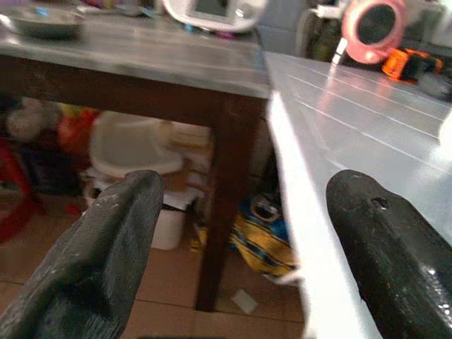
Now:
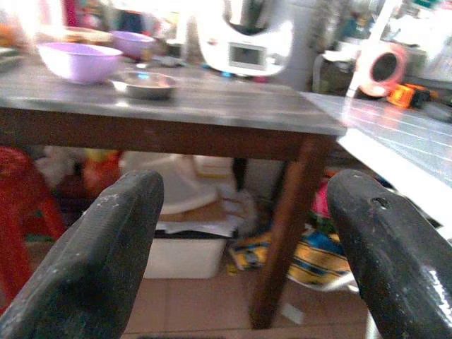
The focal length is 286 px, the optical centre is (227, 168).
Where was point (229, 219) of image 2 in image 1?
[187, 191]
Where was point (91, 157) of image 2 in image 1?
[65, 113]
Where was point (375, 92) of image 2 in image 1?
[365, 59]
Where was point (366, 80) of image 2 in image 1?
[354, 42]
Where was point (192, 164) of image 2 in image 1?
[169, 130]
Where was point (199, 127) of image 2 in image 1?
[83, 73]
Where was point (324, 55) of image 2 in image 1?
[315, 11]
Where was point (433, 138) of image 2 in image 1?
[388, 112]
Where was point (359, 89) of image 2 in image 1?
[345, 53]
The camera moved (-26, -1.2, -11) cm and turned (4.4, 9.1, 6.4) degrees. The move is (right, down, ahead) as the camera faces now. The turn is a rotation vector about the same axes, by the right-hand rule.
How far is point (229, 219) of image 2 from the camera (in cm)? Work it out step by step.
Match in image 1: (187, 191)
Lens distortion: small
Without the rotation = (187, 191) rotated by (-4.4, -9.1, -6.4) degrees = (143, 222)
Parallax in x = 143 - 229 = -86 px
Pixels from centre = 143 - 227 = -84 px
Depth = (focal length * move right - pixels from centre * move ahead) / parallax = (286 * (-26) - (-84) * (-11)) / (-86) = (-7436 - 924) / (-86) = -8360 / (-86) = 97.2 cm
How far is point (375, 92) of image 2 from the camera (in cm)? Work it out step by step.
Match in image 1: (365, 59)
Lens distortion: small
Without the rotation = (365, 59) rotated by (-4.4, -9.1, -6.4) degrees = (299, 78)
Parallax in x = 299 - 375 = -76 px
Pixels from centre = 299 - 227 = 72 px
Depth = (focal length * move right - pixels from centre * move ahead) / parallax = (286 * (-26) - 72 * (-11)) / (-76) = (-7436 - (-792)) / (-76) = -6644 / (-76) = 87.4 cm
